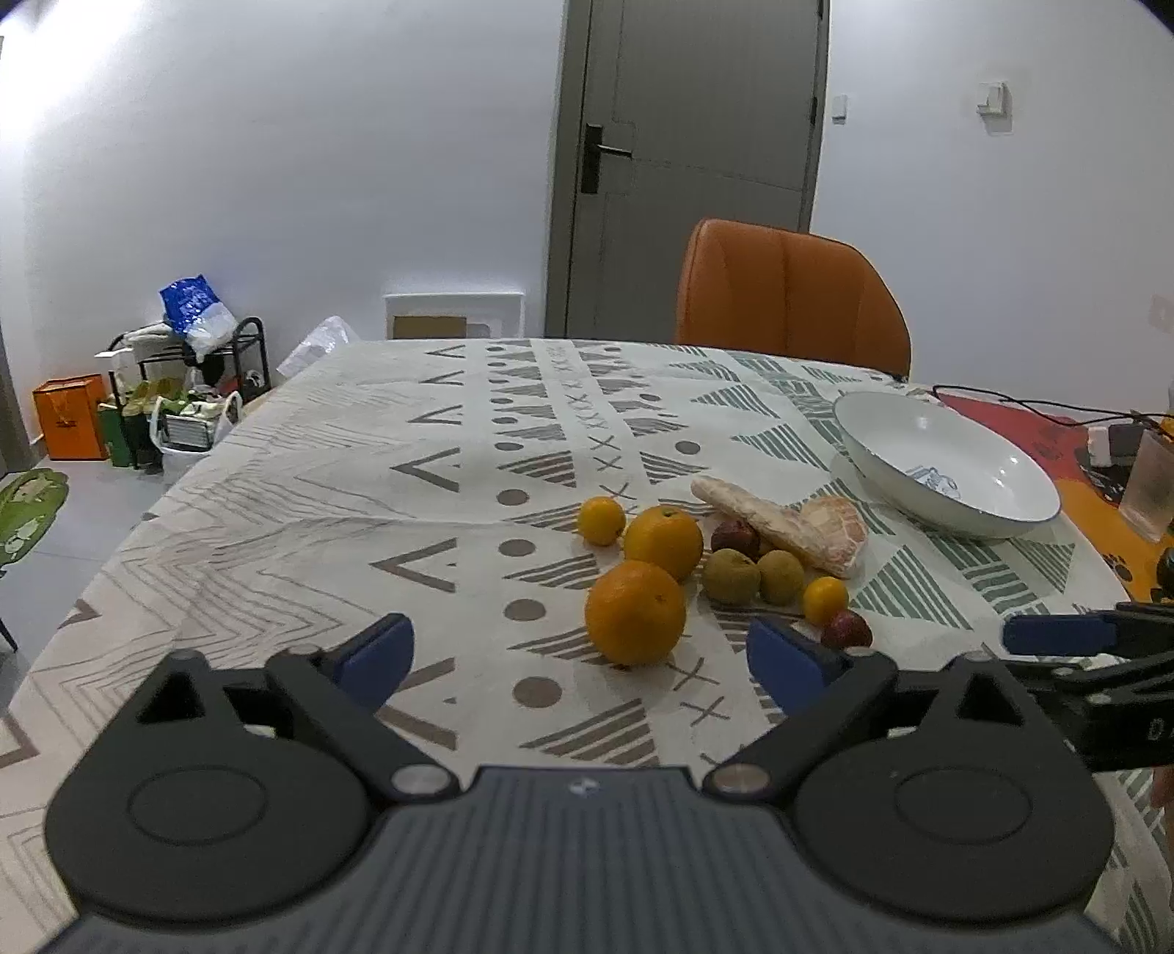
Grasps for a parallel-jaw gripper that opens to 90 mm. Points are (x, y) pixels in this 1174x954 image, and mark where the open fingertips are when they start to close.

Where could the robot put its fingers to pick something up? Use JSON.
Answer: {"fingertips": [[558, 619], [704, 647]]}

